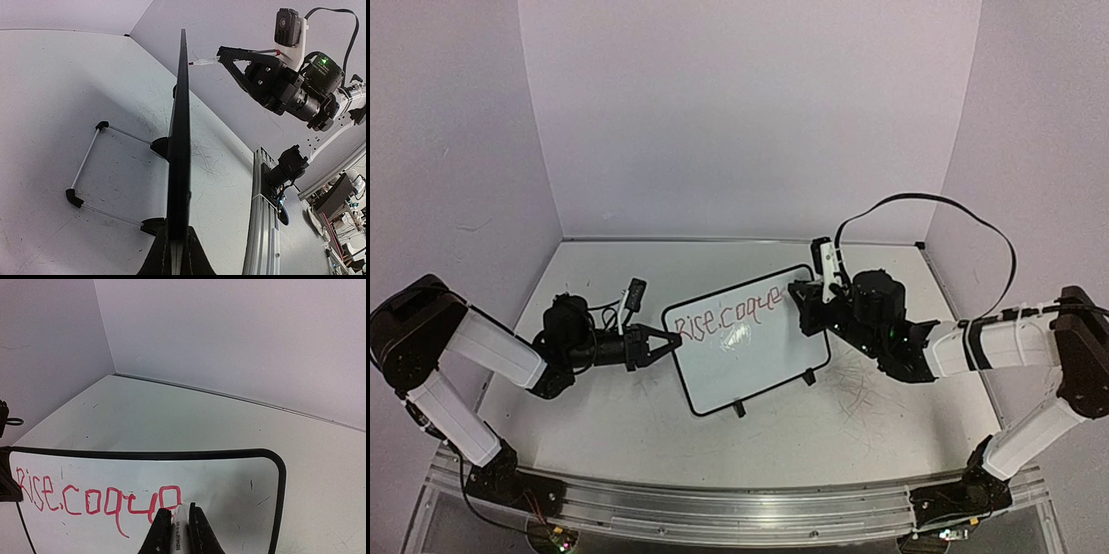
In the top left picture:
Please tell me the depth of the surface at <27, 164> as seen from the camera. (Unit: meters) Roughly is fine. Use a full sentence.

From where the picture was taken, the surface at <27, 164> is about 0.19 meters away.

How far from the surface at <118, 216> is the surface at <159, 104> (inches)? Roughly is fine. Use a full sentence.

The vector from the surface at <159, 104> to the surface at <118, 216> has a length of 13 inches.

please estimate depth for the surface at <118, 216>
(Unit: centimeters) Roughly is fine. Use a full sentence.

Looking through the camera, the surface at <118, 216> is about 23 centimeters away.

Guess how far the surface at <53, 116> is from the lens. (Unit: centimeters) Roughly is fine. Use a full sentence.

From where the picture was taken, the surface at <53, 116> is about 26 centimeters away.

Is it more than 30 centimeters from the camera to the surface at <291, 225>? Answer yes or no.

Yes

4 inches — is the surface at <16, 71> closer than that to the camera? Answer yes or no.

No

